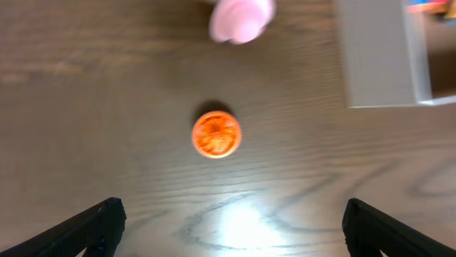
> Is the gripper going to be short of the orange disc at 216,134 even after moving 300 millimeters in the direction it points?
No
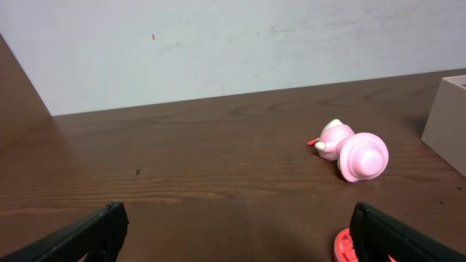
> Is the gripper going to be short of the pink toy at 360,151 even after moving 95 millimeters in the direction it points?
Yes
